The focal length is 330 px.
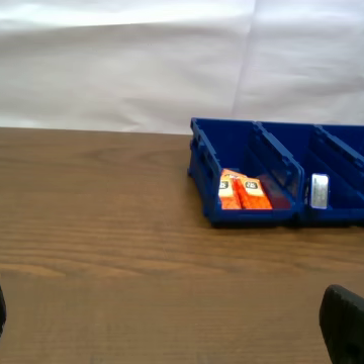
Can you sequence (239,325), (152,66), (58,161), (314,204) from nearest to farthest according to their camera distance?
(239,325) < (314,204) < (58,161) < (152,66)

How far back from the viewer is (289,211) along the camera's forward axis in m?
0.385

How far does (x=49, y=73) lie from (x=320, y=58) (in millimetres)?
465

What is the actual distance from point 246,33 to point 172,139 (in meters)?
0.213

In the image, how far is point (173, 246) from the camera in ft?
1.169

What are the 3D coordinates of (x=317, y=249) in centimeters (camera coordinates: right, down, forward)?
(15.4, 7.7, 38.6)

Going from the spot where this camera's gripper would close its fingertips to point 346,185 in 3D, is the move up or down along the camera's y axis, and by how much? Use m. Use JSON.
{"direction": "up", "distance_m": 0.031}

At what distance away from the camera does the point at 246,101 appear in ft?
1.992

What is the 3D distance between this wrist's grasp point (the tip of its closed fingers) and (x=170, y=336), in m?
0.192

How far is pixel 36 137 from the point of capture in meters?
0.535

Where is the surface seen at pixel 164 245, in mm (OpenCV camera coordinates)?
(-20, 69, 356)

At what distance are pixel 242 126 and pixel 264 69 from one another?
0.516ft

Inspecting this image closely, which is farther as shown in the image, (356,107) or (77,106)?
(356,107)

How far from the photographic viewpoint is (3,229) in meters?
0.342

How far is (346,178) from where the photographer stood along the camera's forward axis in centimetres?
44.2

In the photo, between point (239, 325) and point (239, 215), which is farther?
point (239, 215)

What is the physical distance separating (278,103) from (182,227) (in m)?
0.355

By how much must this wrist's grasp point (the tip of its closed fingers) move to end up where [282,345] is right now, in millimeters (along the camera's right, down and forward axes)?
(90, 98, 179)

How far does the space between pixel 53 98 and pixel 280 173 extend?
39.1cm

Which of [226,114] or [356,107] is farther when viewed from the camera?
[356,107]

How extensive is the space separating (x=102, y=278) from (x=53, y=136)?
0.334 meters

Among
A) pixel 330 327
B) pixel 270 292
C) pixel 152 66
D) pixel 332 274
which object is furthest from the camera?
pixel 152 66

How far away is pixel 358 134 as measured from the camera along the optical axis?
533 mm

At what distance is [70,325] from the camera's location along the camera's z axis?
0.260 metres

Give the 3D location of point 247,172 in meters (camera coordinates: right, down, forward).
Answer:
(0.095, -0.014, 0.496)

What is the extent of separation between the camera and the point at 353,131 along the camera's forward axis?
531 millimetres

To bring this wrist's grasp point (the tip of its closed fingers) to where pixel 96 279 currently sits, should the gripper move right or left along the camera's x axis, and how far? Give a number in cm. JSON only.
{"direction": "left", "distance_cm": 7.3}
